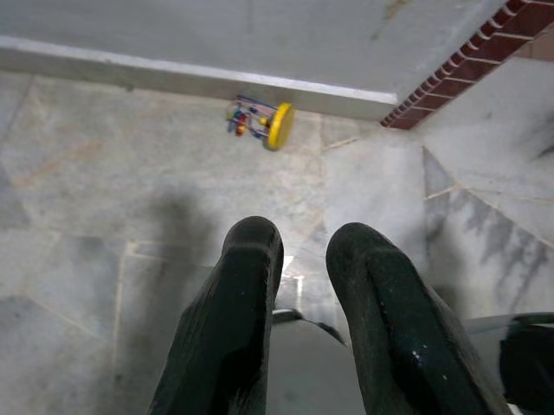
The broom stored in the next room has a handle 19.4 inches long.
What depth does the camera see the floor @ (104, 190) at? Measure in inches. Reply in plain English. From the look of it, the floor @ (104, 190) is 25.6 inches from the camera.
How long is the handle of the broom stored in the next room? The broom's handle is 19.4 inches long.
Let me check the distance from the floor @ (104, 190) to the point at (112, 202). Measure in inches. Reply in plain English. The straight-line distance between the floor @ (104, 190) and the point at (112, 202) is 1.1 inches.
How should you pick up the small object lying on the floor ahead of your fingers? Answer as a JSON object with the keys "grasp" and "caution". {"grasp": "close both fingers gently around the round yellow disc", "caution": "avoid squeezing or bending the thin beaded parts"}
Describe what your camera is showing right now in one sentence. Two dark gripper fingers reach over a grey, marble-like tiled floor toward a small toy with a yellow disc and colourful beads lying near the base of a wall or step.
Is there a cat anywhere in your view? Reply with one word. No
